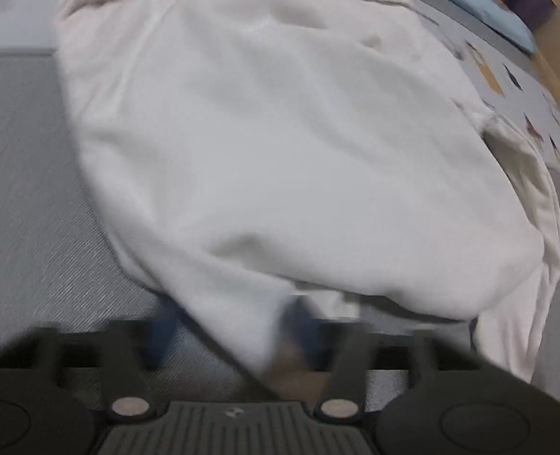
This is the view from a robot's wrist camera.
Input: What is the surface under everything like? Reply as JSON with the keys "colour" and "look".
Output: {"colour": "grey", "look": "flat and finely textured"}
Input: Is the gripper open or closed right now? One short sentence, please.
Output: The gripper is open, with a gap between its two dark fingers.
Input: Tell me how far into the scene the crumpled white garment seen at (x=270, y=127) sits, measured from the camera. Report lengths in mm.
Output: I'd say 207 mm.
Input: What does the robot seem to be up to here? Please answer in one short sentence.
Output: It seems to be handling or folding a piece of white cloth.
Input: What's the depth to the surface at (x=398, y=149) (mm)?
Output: The camera is 249 mm from the surface at (x=398, y=149).
